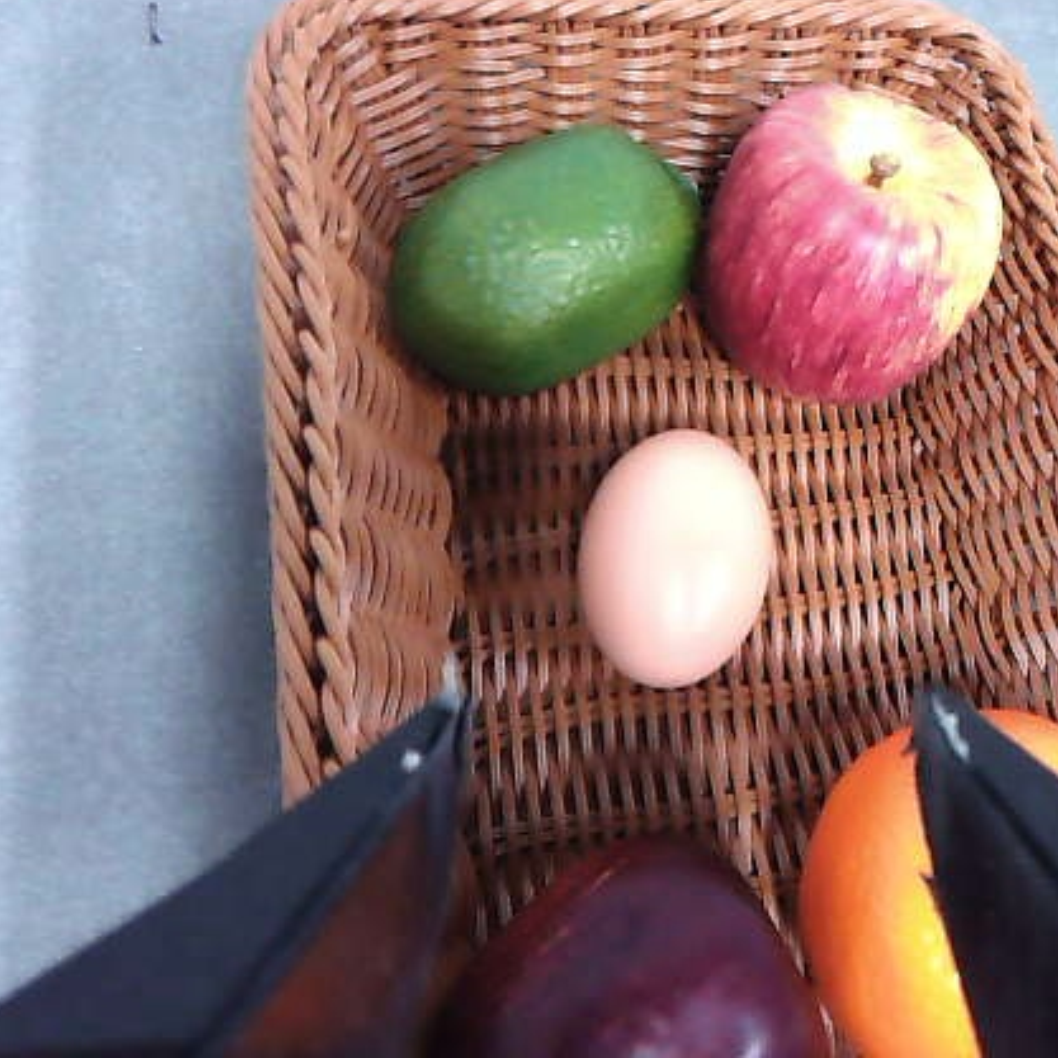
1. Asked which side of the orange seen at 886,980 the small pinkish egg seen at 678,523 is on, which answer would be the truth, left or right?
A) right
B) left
B
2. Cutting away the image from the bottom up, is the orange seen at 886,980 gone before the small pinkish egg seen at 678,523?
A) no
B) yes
B
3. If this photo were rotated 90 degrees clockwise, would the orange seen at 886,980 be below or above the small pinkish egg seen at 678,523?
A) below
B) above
A
